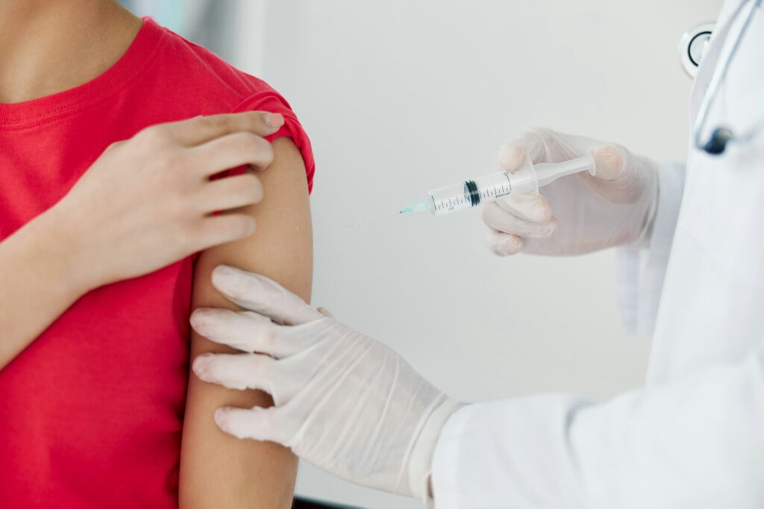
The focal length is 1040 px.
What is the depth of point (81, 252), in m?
0.57
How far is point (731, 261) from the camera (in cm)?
65.4
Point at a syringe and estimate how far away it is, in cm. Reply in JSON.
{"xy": [495, 186], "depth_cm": 70.9}
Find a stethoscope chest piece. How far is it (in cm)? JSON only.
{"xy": [694, 46], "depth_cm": 95.2}
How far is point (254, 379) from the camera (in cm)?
61.4
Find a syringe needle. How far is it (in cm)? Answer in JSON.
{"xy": [375, 219], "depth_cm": 70.0}
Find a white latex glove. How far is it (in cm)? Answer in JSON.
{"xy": [321, 387], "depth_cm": 63.7}
